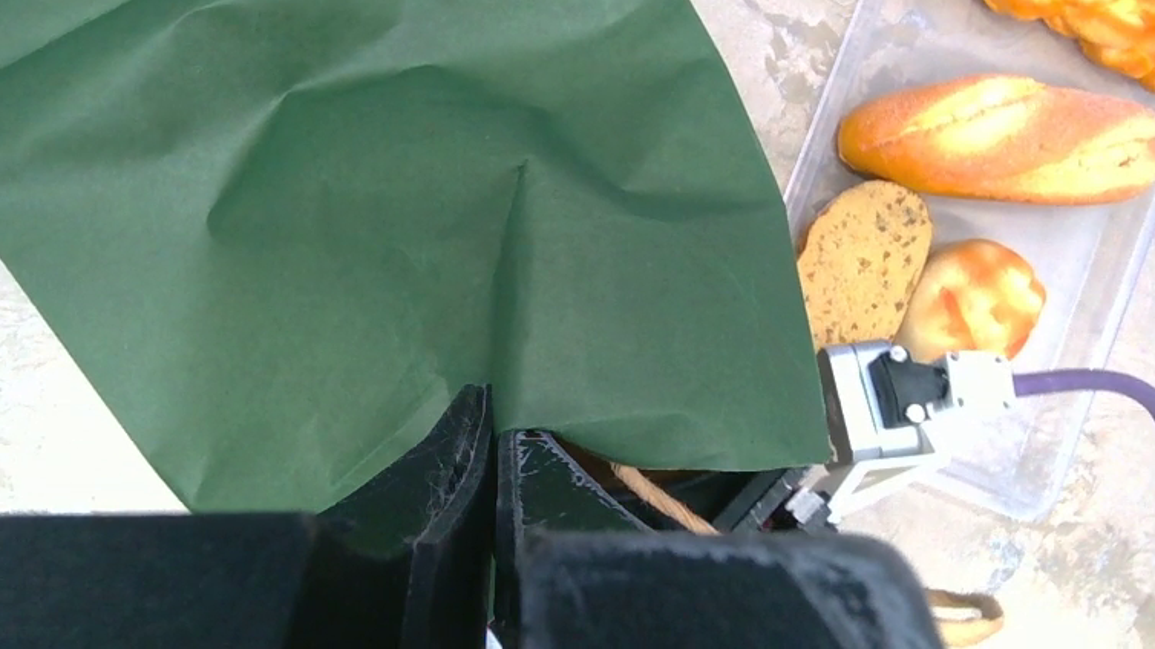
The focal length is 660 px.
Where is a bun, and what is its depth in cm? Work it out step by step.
Pixel: (985, 136)
Edges: (995, 200), (1004, 75)
Span in pixels = sqrt((1004 - 995)^2 + (200 - 75)^2) = 125 px
Real span ≈ 6.6 cm
Depth = focal length * real span / span in pixels = 660 * 6.6 / 125 = 34.8 cm
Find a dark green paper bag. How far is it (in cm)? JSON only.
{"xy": [345, 147], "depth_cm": 22.1}
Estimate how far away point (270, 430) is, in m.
0.196
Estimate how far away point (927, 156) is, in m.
0.344
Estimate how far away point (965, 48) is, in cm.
39.3
